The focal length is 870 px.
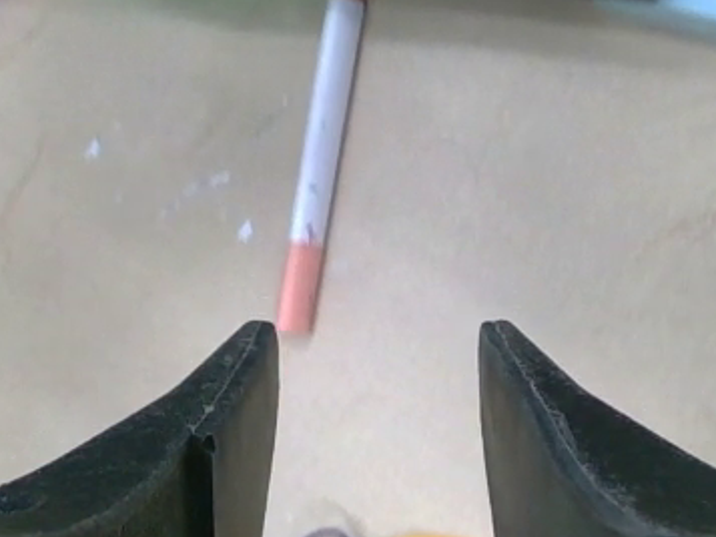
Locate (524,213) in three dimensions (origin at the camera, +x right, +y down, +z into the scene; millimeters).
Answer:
(54, -18, 283)

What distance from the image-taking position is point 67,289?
330 mm

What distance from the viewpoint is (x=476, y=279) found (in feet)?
0.937

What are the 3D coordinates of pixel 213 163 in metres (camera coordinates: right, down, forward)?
(-0.052, -0.038, 0.317)

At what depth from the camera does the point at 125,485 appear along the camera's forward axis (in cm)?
7.9

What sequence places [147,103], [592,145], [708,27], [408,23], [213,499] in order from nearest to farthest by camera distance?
1. [213,499]
2. [708,27]
3. [592,145]
4. [408,23]
5. [147,103]

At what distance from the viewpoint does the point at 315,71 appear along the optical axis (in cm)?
30.9

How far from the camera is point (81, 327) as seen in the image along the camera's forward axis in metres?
0.327

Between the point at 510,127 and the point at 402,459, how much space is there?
11.5 cm

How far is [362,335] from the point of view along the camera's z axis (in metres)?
0.295

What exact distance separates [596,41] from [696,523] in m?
0.241

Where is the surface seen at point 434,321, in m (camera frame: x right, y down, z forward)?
(0.025, 0.017, 0.288)

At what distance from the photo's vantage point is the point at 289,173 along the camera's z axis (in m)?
0.308

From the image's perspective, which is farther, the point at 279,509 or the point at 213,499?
the point at 279,509

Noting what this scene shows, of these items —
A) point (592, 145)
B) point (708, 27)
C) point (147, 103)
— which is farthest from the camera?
point (147, 103)

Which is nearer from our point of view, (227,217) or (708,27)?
(708,27)

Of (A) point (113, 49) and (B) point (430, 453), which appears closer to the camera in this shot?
(B) point (430, 453)

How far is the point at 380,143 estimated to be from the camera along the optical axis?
299 mm

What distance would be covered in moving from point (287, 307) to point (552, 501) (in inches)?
8.49

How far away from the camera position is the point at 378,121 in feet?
0.985

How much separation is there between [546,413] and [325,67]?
8.68 inches

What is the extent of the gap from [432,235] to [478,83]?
5.4 centimetres

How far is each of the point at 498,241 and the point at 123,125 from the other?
0.487ft
